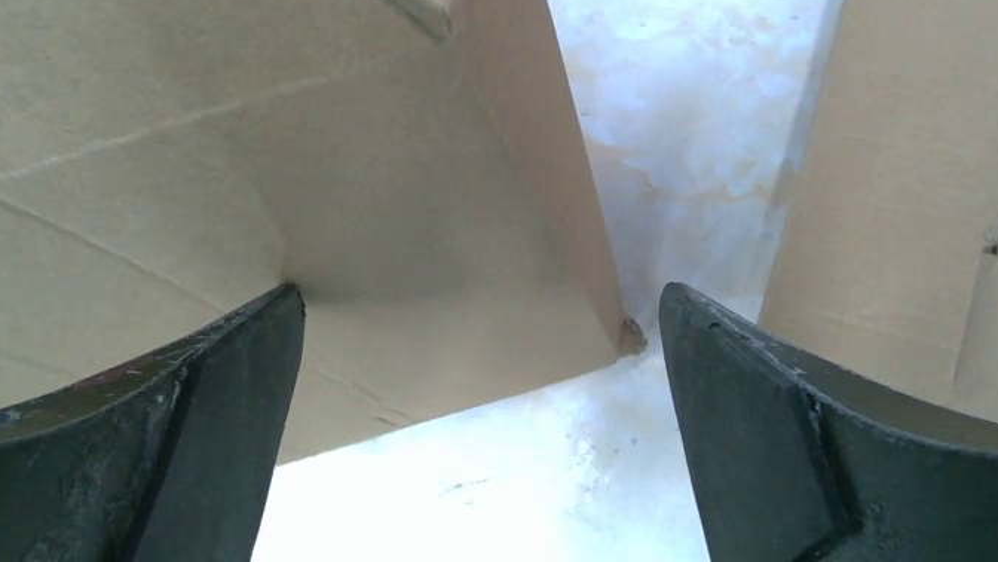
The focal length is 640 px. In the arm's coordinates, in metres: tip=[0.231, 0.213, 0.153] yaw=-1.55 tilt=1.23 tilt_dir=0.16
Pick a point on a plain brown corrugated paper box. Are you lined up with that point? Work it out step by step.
Plain brown corrugated paper box: at (189, 122)
Spot straight below the gripper: (493, 304)
Offset right in the image ≈ -0.025 m
Offset up in the image ≈ 0.019 m
Image right, in the arm's axes = (cos(yaw), sin(yaw)) = (cos(-1.55), sin(-1.55)) = (0.021, -1.000)
Image up, in the arm's axes = (-sin(yaw), cos(yaw)) = (1.000, 0.021)
Move = offset right · image right + offset up · image up = -0.025 · (0.021, -1.000) + 0.019 · (1.000, 0.021) = (0.018, 0.025) m
Target = tip + move = (0.231, 0.213) + (0.018, 0.025) = (0.249, 0.238) m
Length of the move = √(0.018² + 0.025²) = 0.031 m
Lined up (within 0.02 m)? 0.031 ≥ 0.02, so no
